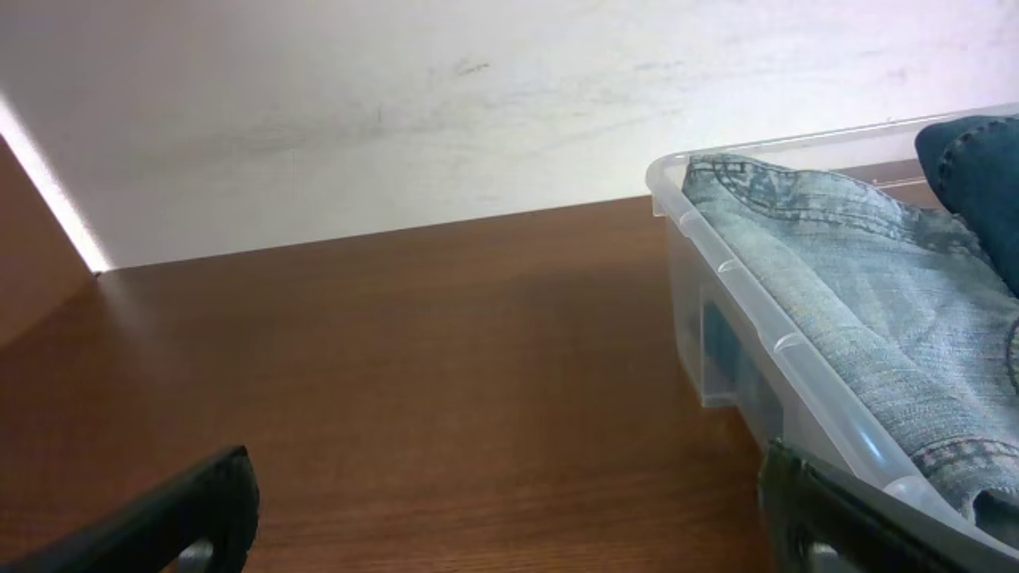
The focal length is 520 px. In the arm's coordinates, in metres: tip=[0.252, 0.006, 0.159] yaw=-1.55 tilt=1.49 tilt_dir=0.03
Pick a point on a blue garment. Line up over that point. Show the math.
Blue garment: pixel (967, 148)
Spot straight below the gripper: below the image
Error right in the image ≈ 0.244 m
Error up in the image ≈ 0.212 m
Image right, in the arm's axes = (cos(yaw), sin(yaw)) = (cos(-1.55), sin(-1.55)) = (0.021, -1.000)
Image up, in the arm's axes = (-sin(yaw), cos(yaw)) = (1.000, 0.021)
Move = error right * image right + error up * image up = 0.244 * (0.021, -1.000) + 0.212 * (1.000, 0.021) = (0.217, -0.240) m
Goal = tip + move = (0.252, 0.006) + (0.217, -0.240) = (0.469, -0.234) m
Length of the move = sqrt(0.217^2 + (-0.240)^2) = 0.324 m
Already lined up (within 0.02 m)? 0.324 >= 0.02, so no
